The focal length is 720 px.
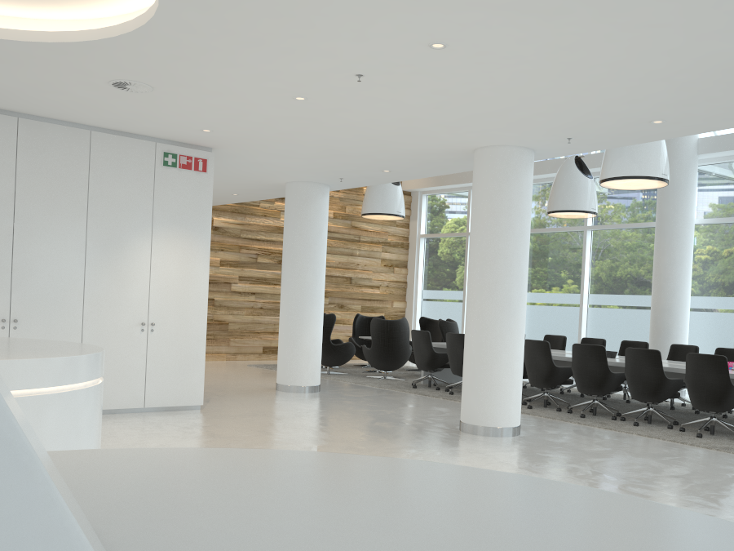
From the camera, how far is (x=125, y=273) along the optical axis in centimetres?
804

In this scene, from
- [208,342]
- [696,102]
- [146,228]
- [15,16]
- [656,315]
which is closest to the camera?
[15,16]

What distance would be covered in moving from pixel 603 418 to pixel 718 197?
19.6ft

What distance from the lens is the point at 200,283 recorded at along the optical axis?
856cm

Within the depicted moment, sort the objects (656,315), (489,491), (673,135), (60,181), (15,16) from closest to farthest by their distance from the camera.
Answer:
(489,491) → (15,16) → (673,135) → (60,181) → (656,315)

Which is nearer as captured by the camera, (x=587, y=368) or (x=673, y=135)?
(x=673, y=135)

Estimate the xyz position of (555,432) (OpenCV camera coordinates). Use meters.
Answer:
(2.15, 1.78, 8.10)

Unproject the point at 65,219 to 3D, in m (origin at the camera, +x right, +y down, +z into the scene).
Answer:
(-3.16, -0.58, 7.68)

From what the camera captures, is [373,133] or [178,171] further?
[178,171]

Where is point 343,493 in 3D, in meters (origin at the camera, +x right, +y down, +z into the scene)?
(-0.04, 0.39, 1.29)

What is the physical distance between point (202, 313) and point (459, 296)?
32.7 ft

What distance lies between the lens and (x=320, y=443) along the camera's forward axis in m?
6.80

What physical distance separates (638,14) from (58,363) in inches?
148

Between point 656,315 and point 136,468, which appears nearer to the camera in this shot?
point 136,468

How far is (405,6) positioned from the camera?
14.3 feet

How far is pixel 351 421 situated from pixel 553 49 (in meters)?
4.78

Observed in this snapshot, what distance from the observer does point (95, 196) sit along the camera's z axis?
7868 mm

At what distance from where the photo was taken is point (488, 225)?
7.75m

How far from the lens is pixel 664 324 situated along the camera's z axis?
12733mm

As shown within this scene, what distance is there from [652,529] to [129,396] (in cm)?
763

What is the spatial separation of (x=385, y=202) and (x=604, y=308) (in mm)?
5000

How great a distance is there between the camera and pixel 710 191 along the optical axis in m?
13.2

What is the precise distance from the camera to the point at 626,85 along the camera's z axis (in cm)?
556
